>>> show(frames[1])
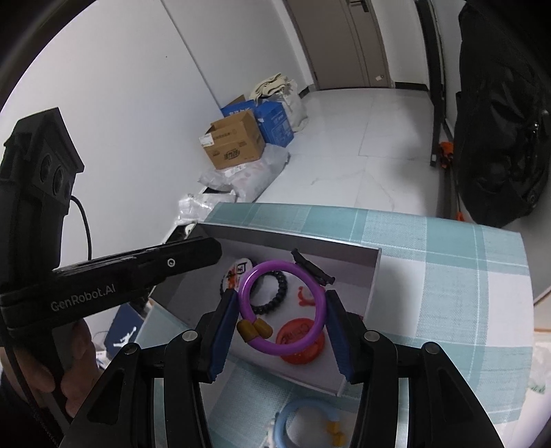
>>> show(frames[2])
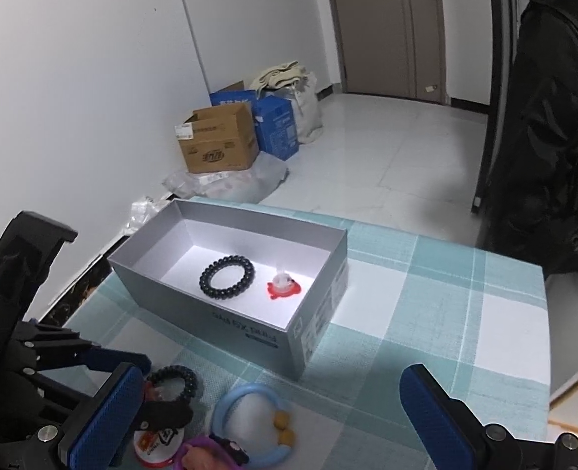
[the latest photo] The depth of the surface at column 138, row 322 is 25.3 cm.
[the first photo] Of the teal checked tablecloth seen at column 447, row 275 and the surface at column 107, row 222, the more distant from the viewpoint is the surface at column 107, row 222.
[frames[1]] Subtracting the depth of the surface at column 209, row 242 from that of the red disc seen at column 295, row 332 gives 2.8 cm.
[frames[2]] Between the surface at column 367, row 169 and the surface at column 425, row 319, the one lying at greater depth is the surface at column 367, row 169.
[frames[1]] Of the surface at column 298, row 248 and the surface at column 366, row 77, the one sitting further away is the surface at column 366, row 77.
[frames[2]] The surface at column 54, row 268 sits 80.0 cm from the camera.
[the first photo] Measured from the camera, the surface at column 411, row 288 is 16.0 cm away.
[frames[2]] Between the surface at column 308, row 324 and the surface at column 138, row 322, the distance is 16.9 cm.
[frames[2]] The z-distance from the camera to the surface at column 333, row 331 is 22.3 cm.
